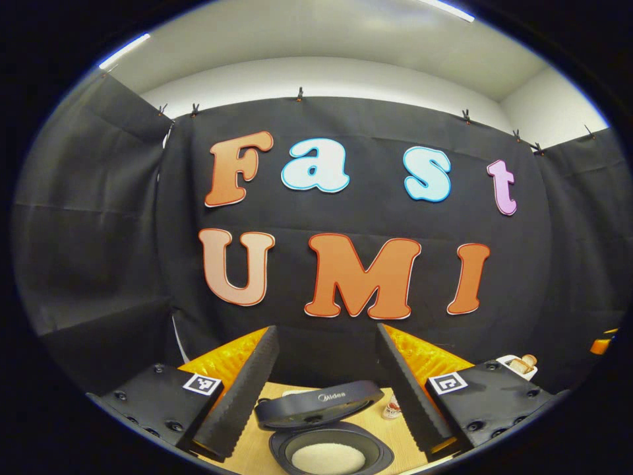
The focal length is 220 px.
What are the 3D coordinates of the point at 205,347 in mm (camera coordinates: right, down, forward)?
(-555, 612, 803)

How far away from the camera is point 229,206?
28.38 inches

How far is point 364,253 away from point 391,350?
55.2 centimetres

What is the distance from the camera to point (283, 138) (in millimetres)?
705

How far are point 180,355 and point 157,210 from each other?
80.2 cm

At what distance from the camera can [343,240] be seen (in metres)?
0.656

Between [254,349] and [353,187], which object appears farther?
[353,187]

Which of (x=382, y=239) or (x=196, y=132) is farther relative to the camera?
(x=196, y=132)

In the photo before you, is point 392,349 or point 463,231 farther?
point 463,231

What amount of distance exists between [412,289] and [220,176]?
83.9cm

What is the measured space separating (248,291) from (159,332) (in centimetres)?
51.1

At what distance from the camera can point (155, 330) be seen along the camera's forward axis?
2.011 ft

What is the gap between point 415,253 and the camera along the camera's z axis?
24.68 inches

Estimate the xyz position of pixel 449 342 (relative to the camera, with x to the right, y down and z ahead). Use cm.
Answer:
(51.2, 46.0, 60.1)

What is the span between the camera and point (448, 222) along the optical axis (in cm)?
62.2

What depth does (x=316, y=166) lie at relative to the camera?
686mm

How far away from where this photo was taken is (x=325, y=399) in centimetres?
21.0
